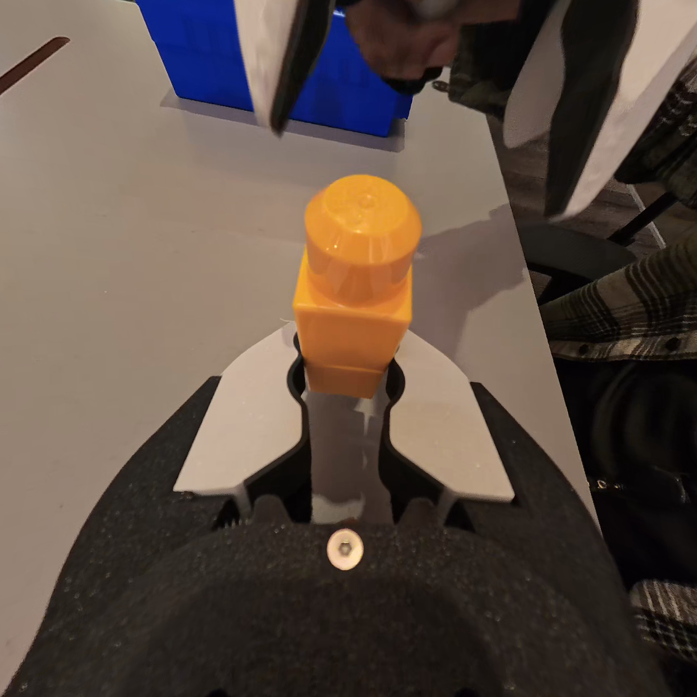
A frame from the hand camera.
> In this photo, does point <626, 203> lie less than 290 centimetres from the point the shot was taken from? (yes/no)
Yes.
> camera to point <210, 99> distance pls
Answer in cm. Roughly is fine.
36 centimetres.
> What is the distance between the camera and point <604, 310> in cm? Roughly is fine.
31 centimetres.
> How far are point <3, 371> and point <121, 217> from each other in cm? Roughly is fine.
15 centimetres.
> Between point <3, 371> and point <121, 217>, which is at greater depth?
Point <121, 217>.
